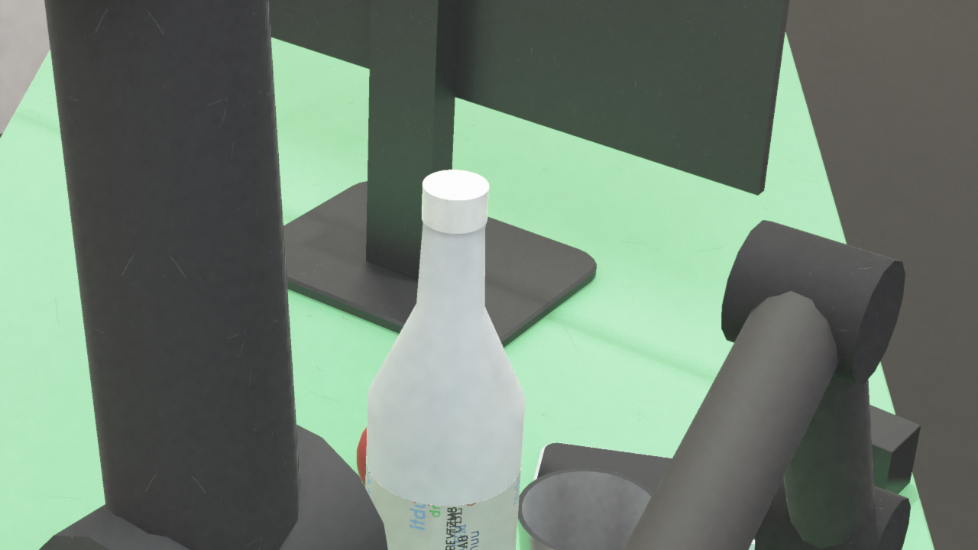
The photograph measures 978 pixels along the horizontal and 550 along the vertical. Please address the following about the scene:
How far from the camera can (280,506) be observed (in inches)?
29.70

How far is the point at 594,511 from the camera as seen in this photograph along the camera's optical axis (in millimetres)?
1051

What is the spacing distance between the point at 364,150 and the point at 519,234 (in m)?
0.195

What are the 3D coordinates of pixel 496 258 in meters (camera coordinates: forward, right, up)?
(1.412, 0.005, 0.012)

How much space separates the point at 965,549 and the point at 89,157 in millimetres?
2118

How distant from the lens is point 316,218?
1453mm

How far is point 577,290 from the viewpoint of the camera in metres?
1.390

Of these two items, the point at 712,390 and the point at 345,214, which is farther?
the point at 345,214

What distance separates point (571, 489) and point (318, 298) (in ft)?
1.216

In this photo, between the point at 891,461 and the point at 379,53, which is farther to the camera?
the point at 379,53

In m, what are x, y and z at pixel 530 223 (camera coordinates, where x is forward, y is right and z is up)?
(1.483, 0.032, 0.040)

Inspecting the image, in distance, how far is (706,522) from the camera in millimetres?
701

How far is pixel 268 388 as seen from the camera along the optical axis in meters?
0.728

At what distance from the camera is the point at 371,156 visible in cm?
135.6

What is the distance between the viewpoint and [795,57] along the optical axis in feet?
13.287

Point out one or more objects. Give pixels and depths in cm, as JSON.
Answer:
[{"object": "bottle", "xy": [448, 394], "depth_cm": 89.4}]

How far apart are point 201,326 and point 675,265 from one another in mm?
777
